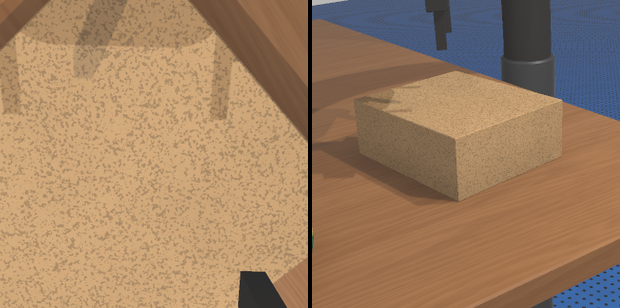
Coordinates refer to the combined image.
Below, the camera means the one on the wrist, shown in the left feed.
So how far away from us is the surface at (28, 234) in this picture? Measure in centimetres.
About 17.5 centimetres from the camera.
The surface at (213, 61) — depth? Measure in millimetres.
The surface at (213, 61) sits about 158 millimetres away.
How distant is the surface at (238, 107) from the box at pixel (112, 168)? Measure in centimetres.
The distance is about 5.8 centimetres.
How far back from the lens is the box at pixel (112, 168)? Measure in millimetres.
I'd say 168 millimetres.
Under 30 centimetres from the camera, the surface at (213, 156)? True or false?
True.
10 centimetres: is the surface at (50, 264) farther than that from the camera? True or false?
True.
